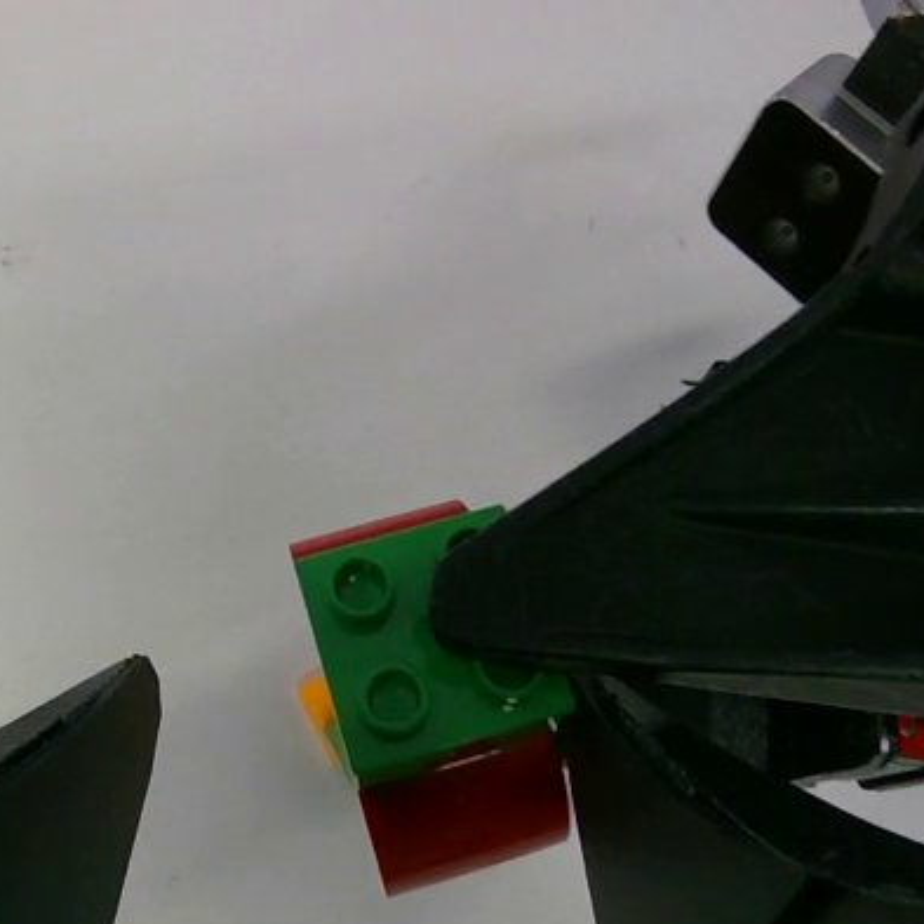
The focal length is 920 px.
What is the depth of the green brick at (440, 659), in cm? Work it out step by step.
True size ≈ 2.9 cm
Edges: (406, 532), (464, 746)
Size in the image = sqrt((464 - 406)^2 + (746 - 532)^2) = 222 px
Depth = focal length * true size / size in the image = 920 * 2.9 / 222 = 12.0 cm
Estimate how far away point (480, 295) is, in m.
0.406
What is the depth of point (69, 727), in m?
0.111
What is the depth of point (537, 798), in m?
0.133
